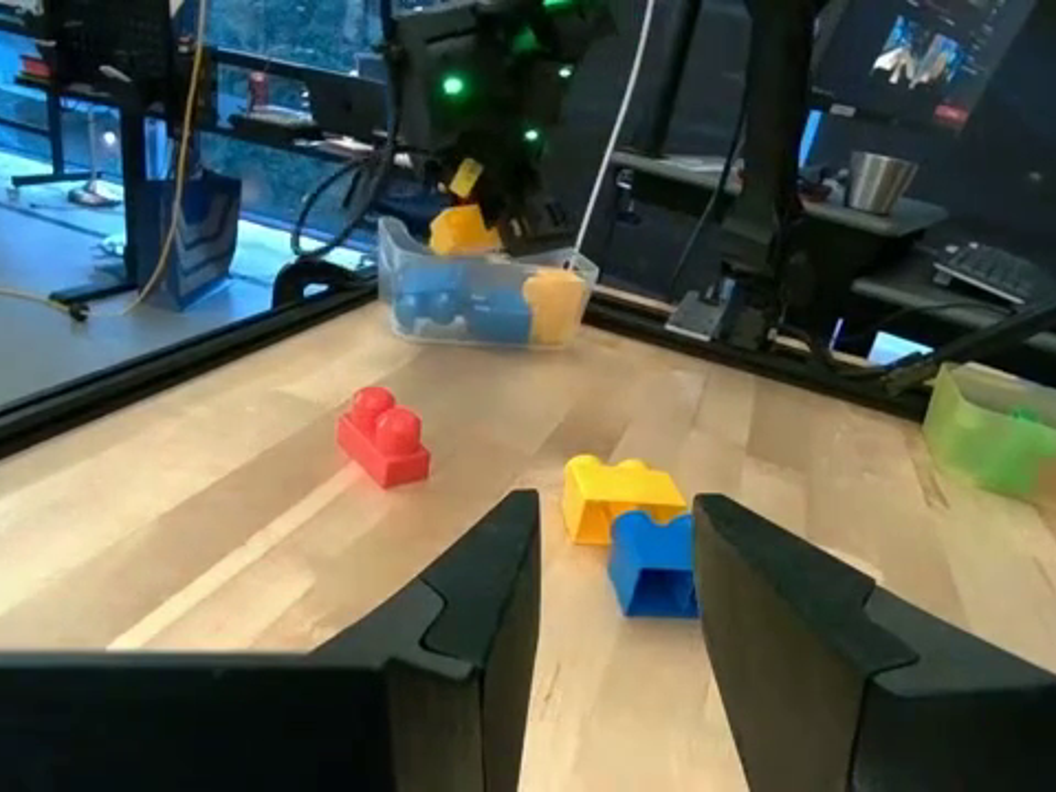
<question>Which way would a fan aimed from the blue block at (652, 548) at the red block at (379, 427) push the air, left or right as seen by the camera?</question>
<answer>left</answer>
<question>If the image is given a quarter turn clockwise, would the blue block at (652, 548) end up above or below the red block at (379, 427)?</question>
<answer>below</answer>
